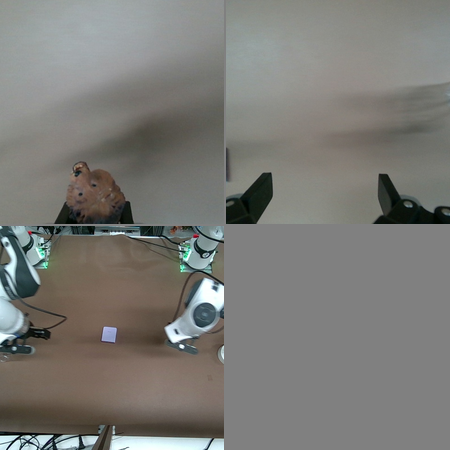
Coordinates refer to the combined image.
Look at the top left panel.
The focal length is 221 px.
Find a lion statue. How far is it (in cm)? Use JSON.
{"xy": [94, 199], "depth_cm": 12.5}
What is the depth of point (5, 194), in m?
0.36
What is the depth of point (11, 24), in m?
0.28
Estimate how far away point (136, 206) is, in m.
0.36
